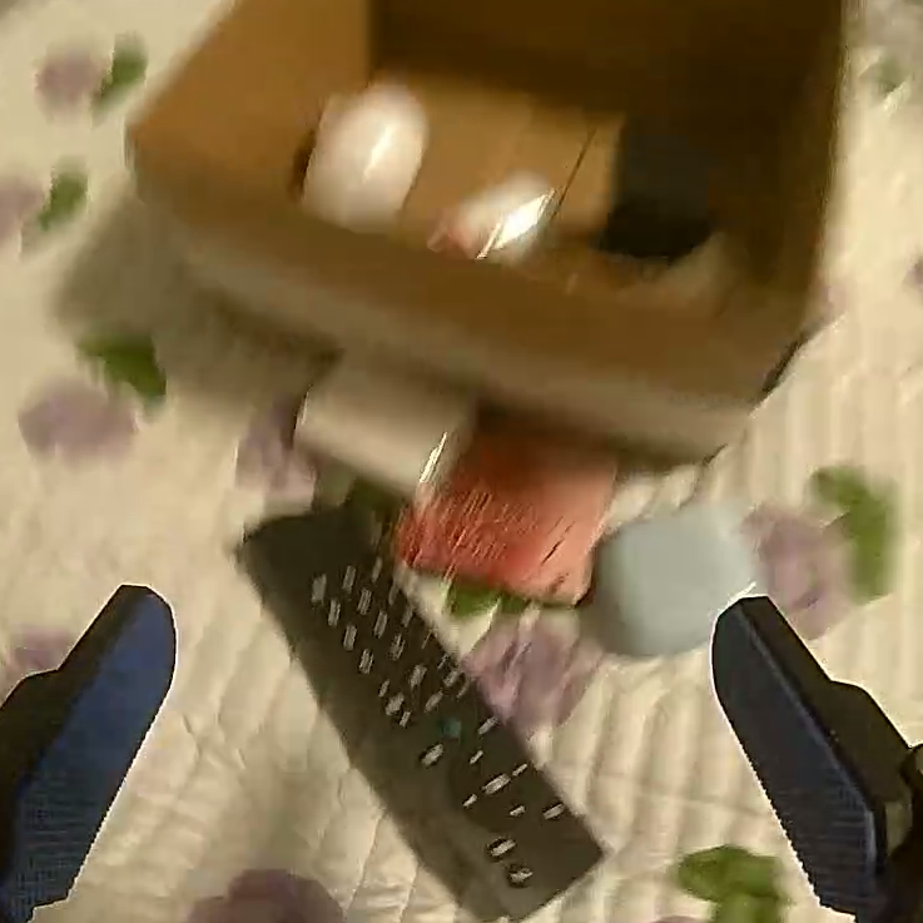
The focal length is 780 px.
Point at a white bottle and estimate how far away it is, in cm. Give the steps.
Pixel: (367, 149)
Edge pixels: (316, 138), (417, 170)
Size in the image = sqrt((417 - 316)^2 + (170 - 138)^2) = 106 px
Real size: about 4.4 cm
Distance = focal length * real size / size in the image = 780 * 4.4 / 106 = 32.4 cm
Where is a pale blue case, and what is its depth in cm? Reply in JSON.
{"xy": [668, 581], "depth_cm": 23.2}
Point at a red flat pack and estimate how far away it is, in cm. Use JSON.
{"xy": [511, 512], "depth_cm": 26.7}
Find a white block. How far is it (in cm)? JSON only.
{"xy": [380, 418], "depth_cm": 26.7}
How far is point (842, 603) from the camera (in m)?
0.23
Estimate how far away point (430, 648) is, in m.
0.23
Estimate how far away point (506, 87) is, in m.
0.37
